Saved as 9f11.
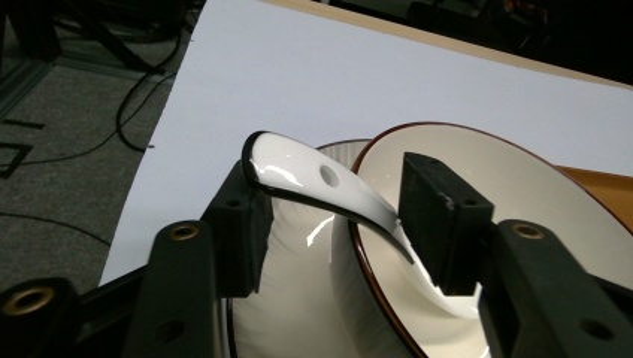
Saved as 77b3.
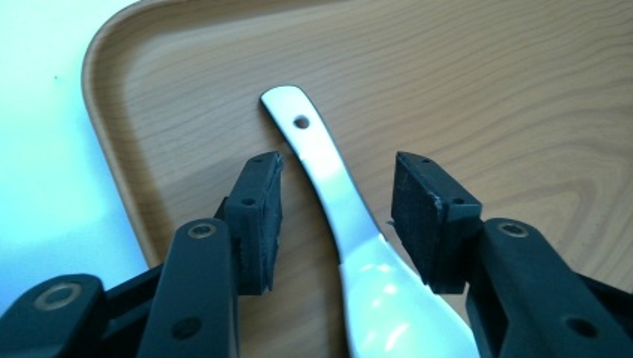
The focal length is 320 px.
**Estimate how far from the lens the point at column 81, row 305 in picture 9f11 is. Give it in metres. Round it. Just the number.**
0.06

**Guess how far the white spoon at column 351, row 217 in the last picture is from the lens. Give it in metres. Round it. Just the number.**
0.10

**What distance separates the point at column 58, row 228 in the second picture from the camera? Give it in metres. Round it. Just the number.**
0.10

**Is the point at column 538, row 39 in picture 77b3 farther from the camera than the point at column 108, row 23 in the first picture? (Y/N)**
N

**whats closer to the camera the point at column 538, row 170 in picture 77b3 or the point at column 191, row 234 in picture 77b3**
point at column 191, row 234 in picture 77b3

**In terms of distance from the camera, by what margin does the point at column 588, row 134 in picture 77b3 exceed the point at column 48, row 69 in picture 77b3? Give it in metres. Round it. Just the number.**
0.07

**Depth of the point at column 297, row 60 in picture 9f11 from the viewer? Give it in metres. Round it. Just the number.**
0.28

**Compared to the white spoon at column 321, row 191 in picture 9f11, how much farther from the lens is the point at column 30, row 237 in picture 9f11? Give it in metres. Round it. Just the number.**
0.65

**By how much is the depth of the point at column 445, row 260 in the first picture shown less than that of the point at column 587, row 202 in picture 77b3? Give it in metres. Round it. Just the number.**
0.09

